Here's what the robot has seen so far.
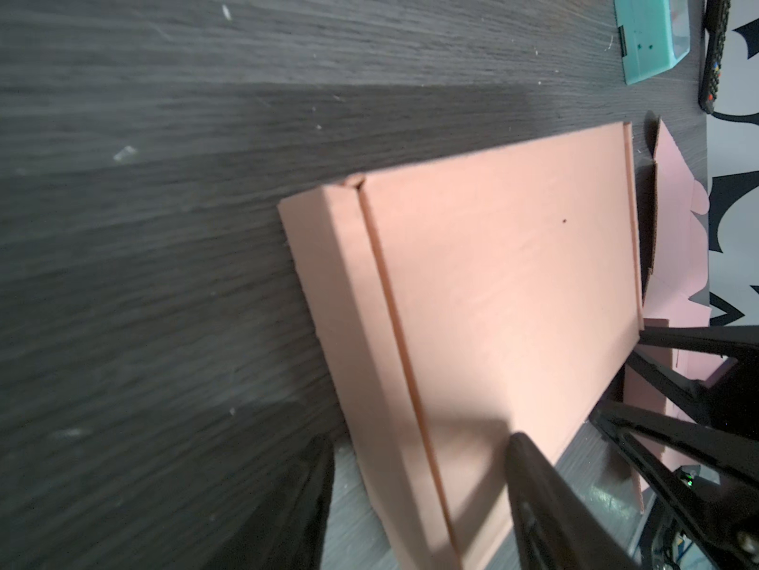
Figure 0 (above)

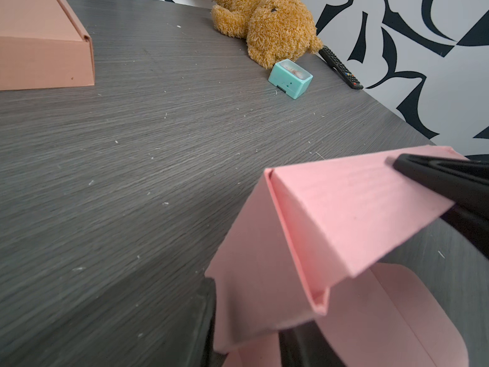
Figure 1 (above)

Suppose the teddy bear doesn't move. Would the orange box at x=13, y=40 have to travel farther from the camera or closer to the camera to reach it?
farther
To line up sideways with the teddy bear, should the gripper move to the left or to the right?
right
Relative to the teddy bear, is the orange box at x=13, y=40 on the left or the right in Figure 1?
left
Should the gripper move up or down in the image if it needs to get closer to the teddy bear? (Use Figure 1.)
up
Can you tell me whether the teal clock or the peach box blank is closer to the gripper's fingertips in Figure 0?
peach box blank
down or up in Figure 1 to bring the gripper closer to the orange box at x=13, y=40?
up
